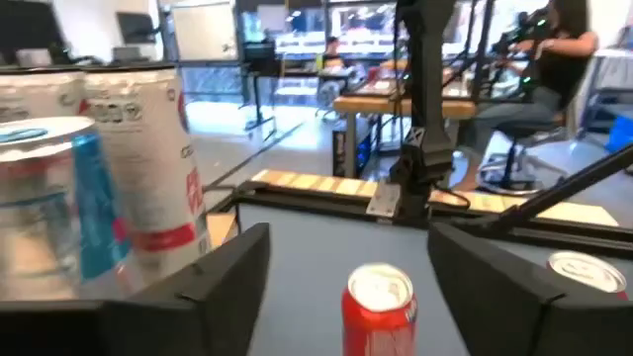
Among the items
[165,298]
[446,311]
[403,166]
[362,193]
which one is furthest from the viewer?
[362,193]

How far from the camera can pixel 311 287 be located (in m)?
0.47

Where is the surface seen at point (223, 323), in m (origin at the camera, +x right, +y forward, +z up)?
(-0.021, 0.069, -0.031)

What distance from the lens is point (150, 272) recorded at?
231 millimetres

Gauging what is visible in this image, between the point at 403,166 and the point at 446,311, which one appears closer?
the point at 446,311

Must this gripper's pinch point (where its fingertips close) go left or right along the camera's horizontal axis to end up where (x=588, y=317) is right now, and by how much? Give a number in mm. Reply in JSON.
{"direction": "right", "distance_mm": 32}

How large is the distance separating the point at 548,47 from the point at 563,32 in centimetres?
15.4

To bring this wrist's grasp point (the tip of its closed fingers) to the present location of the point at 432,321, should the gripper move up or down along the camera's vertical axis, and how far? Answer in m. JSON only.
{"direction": "down", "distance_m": 0.162}

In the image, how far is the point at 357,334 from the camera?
0.27 m

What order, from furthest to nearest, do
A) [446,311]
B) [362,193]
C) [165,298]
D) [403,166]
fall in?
[362,193]
[403,166]
[446,311]
[165,298]

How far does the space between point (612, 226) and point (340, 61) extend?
3.39 m

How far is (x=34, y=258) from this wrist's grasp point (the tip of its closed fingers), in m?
0.14

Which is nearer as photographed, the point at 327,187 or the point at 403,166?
the point at 403,166

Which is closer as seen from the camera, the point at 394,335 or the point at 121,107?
the point at 121,107

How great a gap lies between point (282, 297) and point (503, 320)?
1.381ft

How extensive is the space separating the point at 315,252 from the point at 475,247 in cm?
47.2

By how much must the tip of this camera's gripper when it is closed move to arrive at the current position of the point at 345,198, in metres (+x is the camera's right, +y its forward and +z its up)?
(0.045, 0.557, -0.017)

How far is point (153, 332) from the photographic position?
0.04 metres

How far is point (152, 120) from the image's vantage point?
20.0 centimetres

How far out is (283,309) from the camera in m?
0.44

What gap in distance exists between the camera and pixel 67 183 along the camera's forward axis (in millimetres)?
135

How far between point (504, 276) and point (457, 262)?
0.02 metres

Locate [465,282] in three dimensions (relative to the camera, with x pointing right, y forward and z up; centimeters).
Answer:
(3.9, 8.4, -2.7)

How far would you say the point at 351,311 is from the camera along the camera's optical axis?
26.4 cm

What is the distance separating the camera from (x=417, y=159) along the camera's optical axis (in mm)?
533

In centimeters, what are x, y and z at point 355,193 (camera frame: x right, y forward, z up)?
(8.3, 73.1, -2.8)
